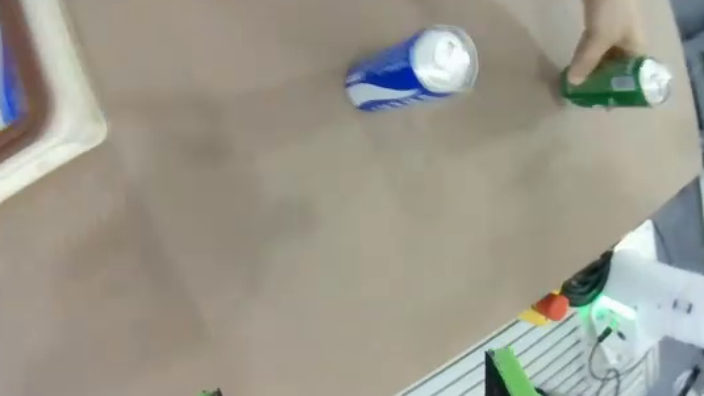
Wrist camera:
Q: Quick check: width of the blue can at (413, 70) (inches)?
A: 1.7 in.
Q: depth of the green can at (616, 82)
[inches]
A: 16.5 in.
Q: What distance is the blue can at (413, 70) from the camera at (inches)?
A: 12.4 in.
